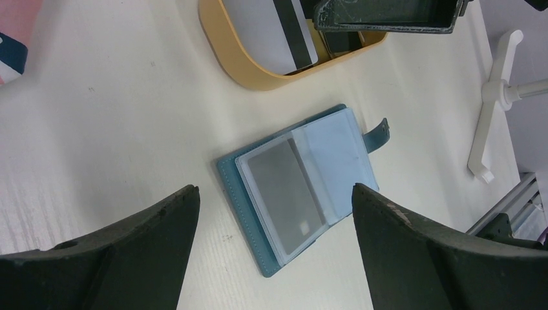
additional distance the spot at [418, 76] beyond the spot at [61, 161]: 22.2 centimeters
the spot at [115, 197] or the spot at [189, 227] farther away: the spot at [115, 197]
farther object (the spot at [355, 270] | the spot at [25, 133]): the spot at [355, 270]
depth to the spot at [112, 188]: 17.6 centimeters
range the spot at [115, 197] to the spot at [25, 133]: 5.9 centimeters
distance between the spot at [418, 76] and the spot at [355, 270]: 27.6 centimeters
